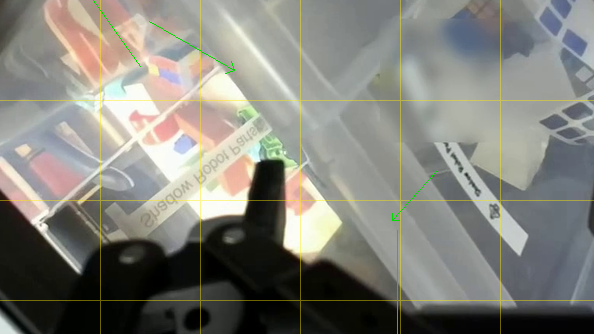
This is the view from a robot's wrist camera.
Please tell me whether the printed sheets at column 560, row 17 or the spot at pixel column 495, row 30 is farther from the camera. The printed sheets at column 560, row 17
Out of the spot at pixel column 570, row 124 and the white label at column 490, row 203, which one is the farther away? The spot at pixel column 570, row 124
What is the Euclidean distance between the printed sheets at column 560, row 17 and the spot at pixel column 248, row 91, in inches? 10.1 inches
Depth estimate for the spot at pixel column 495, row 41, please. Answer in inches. 10.8 inches
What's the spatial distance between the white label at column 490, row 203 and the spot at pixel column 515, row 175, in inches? 1.1 inches
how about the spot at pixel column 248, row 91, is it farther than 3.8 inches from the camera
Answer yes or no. Yes
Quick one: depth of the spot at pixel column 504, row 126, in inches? 10.1 inches
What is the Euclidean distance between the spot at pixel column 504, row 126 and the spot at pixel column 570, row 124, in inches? 2.4 inches
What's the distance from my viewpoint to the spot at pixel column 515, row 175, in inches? 9.8 inches
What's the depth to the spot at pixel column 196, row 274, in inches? 4.5 inches
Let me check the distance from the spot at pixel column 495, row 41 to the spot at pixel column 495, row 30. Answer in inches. 0.3 inches
